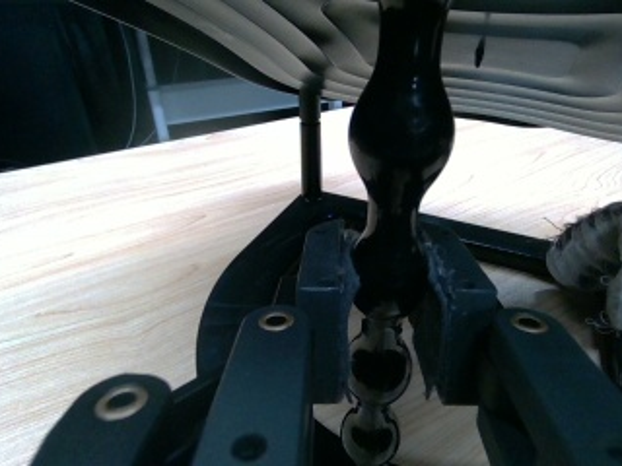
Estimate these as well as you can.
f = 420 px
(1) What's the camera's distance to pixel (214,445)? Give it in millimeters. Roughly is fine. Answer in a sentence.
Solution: The camera is 50 mm from pixel (214,445).
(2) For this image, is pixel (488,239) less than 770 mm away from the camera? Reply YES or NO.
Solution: YES
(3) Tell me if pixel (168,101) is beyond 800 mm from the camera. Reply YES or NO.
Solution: YES
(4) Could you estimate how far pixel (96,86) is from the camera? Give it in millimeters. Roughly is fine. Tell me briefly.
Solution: Looks like 1551 mm.
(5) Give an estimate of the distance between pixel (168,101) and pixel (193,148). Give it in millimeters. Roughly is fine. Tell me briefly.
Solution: Straight line: 1188 mm.
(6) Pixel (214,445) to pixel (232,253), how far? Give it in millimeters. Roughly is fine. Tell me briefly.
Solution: roughly 267 mm
